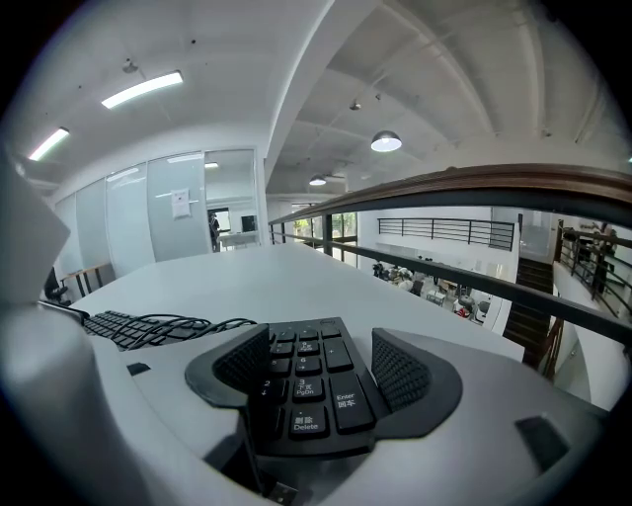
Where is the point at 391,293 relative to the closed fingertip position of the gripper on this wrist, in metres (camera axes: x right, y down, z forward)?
(0.137, 0.014, 0.132)

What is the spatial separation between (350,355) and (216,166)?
3.285 metres

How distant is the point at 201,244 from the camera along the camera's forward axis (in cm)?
213.4

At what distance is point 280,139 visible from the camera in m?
1.763

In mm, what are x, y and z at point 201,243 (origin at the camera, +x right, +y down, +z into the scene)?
(-1908, -182, 2131)

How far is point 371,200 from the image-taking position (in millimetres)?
465

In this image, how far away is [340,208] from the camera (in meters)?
0.644

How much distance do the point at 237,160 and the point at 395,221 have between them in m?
6.369

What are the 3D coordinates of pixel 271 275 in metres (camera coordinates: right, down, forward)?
(-0.118, 0.054, 0.376)

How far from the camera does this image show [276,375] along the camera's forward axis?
7.7cm

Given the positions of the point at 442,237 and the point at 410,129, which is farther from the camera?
the point at 442,237

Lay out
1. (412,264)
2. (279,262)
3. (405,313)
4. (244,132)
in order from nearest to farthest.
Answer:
1. (405,313)
2. (412,264)
3. (279,262)
4. (244,132)

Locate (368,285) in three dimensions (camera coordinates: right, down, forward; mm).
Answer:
(102, 60, 279)

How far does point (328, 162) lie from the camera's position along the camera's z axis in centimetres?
473.4

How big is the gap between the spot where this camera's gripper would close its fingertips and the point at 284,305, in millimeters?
134

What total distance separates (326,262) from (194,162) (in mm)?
2892

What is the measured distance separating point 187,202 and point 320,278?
2.769 metres

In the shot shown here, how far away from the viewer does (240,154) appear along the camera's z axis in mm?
2159

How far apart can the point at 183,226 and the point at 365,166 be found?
5762mm

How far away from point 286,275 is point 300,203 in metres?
5.586

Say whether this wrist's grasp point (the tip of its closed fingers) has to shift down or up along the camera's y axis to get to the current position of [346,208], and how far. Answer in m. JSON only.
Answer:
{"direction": "up", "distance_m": 0.248}

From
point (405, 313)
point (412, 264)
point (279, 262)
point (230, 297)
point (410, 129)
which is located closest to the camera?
point (405, 313)

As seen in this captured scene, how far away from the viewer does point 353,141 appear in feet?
11.890

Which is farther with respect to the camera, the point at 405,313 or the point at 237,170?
the point at 237,170

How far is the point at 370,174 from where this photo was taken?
5015mm

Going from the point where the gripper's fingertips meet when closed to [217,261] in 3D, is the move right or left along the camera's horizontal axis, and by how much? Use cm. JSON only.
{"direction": "left", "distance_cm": 41.1}

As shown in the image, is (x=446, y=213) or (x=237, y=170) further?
(x=446, y=213)
